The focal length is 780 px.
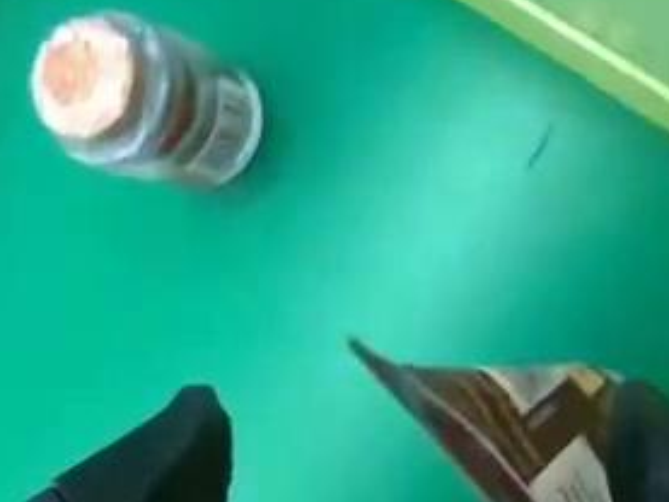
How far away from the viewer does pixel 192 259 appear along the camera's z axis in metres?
0.26

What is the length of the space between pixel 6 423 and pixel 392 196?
0.17 m

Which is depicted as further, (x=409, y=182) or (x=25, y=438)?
(x=25, y=438)

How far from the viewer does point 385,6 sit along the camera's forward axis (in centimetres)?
23.2

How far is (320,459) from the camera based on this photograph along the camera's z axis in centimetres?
24.7

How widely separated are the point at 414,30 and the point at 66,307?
15.4cm

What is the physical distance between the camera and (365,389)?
240 millimetres

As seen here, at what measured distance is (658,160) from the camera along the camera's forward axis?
0.679 feet

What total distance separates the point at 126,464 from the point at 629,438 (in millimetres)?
60

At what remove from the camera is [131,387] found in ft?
0.89

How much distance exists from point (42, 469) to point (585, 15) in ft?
0.79

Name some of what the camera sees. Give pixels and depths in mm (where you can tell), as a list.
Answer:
- upright brown pouch (532, 450)
- tiny jar (143, 97): 207 mm

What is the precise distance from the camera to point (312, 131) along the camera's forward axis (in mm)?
241

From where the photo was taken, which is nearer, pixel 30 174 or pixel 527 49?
pixel 527 49

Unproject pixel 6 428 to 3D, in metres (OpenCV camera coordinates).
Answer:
(-0.125, 0.068, 0.295)

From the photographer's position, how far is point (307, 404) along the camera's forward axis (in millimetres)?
247

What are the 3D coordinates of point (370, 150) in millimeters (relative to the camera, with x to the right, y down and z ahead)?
(11, -30, 235)
